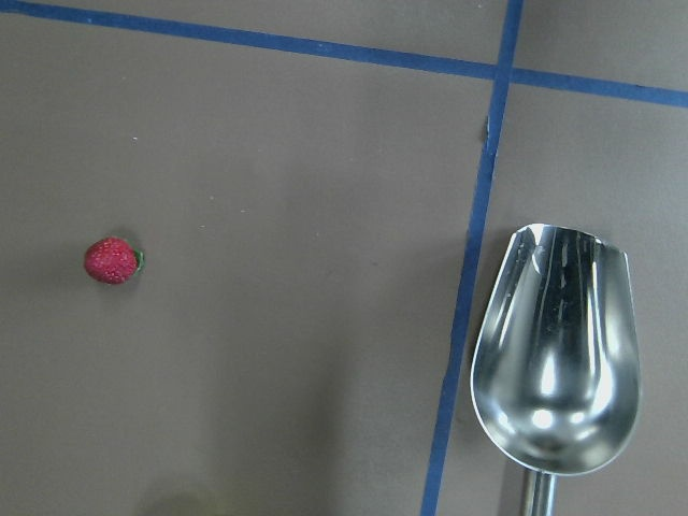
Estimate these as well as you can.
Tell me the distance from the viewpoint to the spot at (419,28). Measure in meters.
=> Its depth is about 0.330m.
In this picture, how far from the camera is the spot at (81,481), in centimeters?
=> Its depth is about 34.8cm.
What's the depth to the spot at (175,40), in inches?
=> That's 13.4in.
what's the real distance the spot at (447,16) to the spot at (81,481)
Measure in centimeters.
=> 40.6cm or so.
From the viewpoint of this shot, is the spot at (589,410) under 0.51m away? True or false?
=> true
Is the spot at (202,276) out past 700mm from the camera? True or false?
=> false
